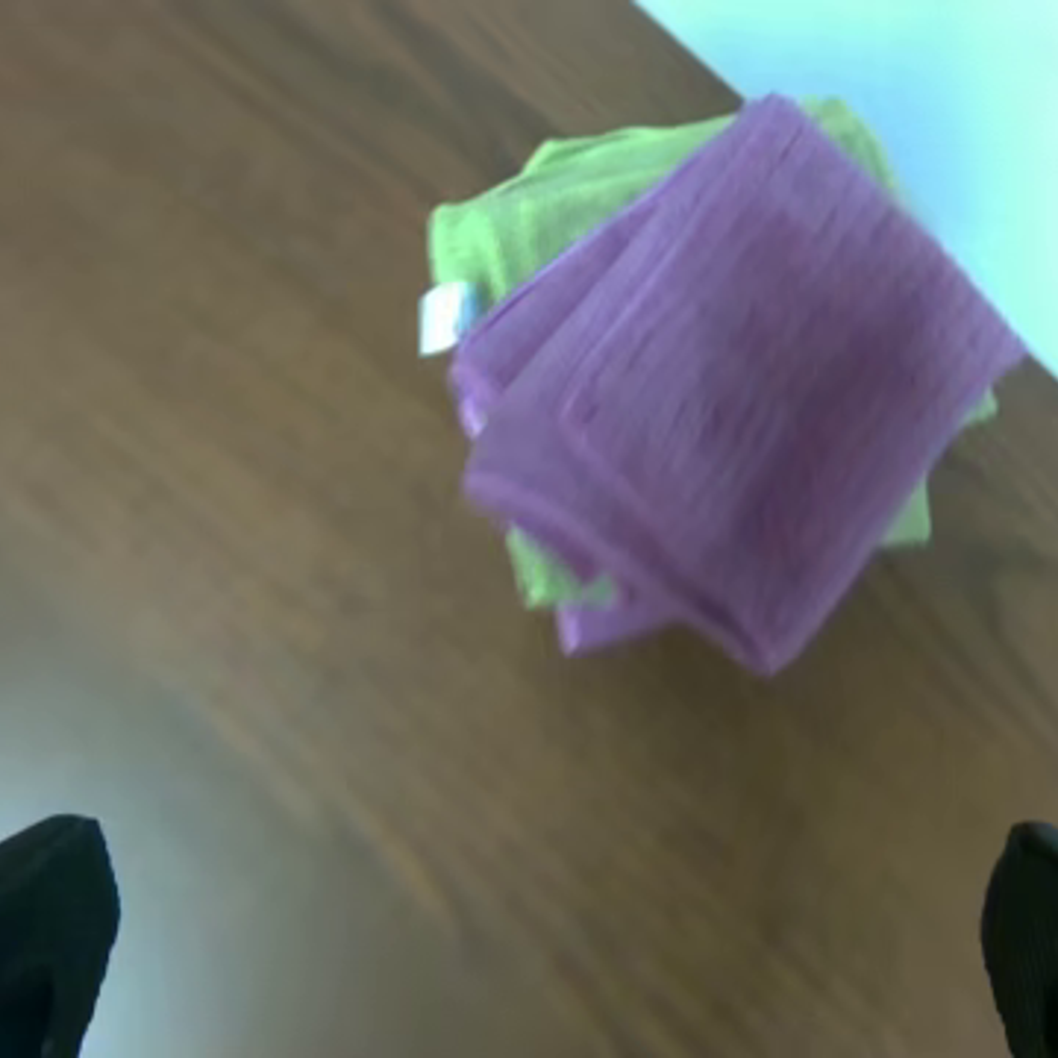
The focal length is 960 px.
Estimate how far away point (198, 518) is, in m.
0.342
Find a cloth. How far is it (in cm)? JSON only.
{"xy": [727, 377], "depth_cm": 27.8}
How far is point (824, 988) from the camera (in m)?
0.367
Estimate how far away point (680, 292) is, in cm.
27.8
